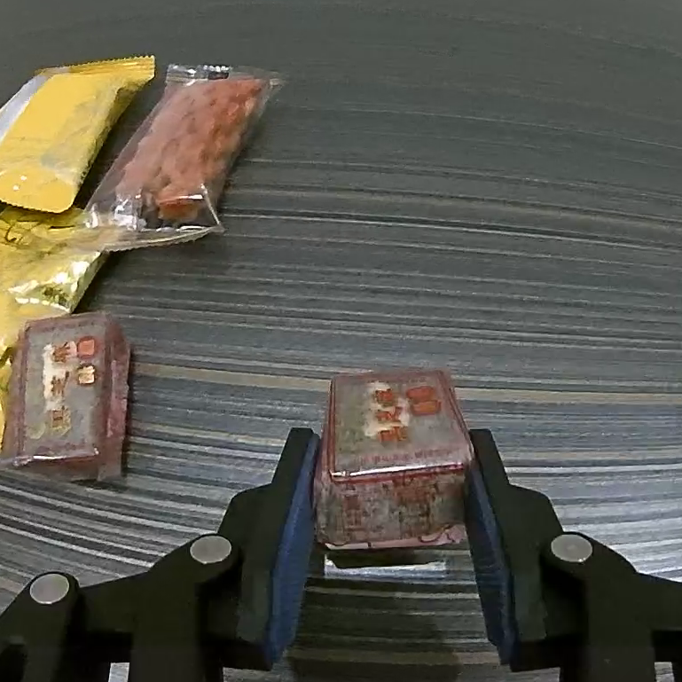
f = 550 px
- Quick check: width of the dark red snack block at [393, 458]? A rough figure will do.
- 3 cm
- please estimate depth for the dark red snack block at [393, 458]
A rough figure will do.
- 10 cm
